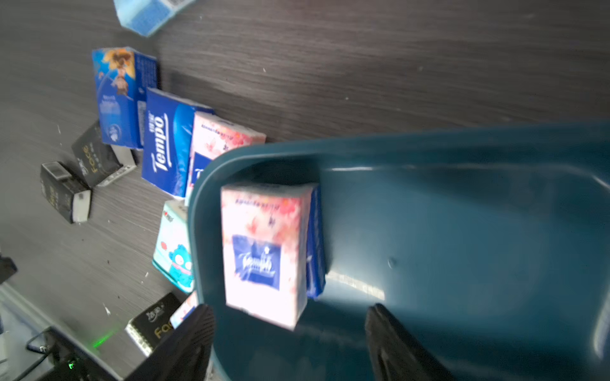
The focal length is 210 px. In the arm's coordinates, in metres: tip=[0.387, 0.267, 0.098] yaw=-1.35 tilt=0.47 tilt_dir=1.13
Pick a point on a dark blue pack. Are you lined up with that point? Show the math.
Dark blue pack: pixel (315, 246)
Going straight down, the gripper lands at: (335, 242)
Error right in the picture ≈ -0.009 m
Error up in the picture ≈ 0.005 m
Picture right, in the arm's axes = (cos(yaw), sin(yaw)) = (cos(-1.35), sin(-1.35)) = (0.219, -0.976)
Picture up, in the arm's axes = (-sin(yaw), cos(yaw)) = (0.976, 0.219)
Move = error right * picture right + error up * picture up = -0.009 * (0.219, -0.976) + 0.005 * (0.976, 0.219) = (0.003, 0.010) m
Target = tip + move = (0.387, 0.267) + (0.003, 0.010) = (0.390, 0.277) m
Distance to move = sqrt(0.003^2 + 0.010^2) = 0.010 m
Lined up (within 0.02 m)? 0.010 < 0.02, so yes
